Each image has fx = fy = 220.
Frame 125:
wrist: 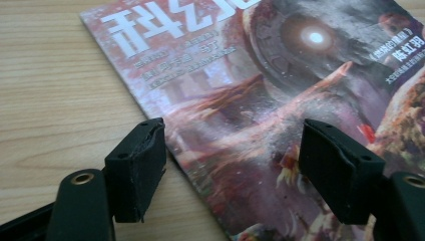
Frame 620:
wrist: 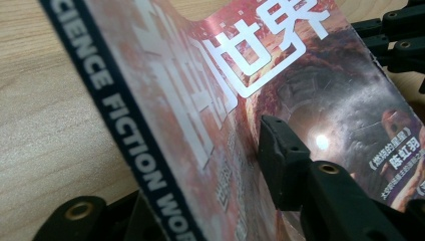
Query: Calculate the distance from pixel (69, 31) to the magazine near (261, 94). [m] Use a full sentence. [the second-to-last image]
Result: Measured in 3D, the distance from pixel (69, 31) to the magazine near (261, 94) is 0.133 m.
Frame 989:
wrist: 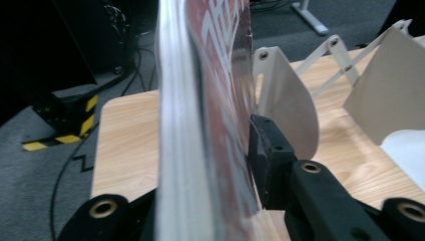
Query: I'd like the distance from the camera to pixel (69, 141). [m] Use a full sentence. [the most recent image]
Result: The range from the camera to pixel (69, 141) is 1.115 m.
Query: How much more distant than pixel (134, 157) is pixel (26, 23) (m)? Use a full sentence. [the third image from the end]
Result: Taking pixel (134, 157) as the reference, pixel (26, 23) is farther away by 0.077 m.
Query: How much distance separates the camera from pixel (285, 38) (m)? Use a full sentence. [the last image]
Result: The camera is separated from pixel (285, 38) by 1.544 m.
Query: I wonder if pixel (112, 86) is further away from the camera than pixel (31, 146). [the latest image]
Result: yes
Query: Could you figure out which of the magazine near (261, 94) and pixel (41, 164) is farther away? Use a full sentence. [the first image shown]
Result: Looking at the magazine near (261, 94) and pixel (41, 164), the one further back is the magazine near (261, 94).
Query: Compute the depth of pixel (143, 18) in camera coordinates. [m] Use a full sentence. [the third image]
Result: Measured from the camera, pixel (143, 18) is 1.808 m away.
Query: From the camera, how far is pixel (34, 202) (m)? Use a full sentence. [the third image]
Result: Pixel (34, 202) is at a depth of 0.928 m.
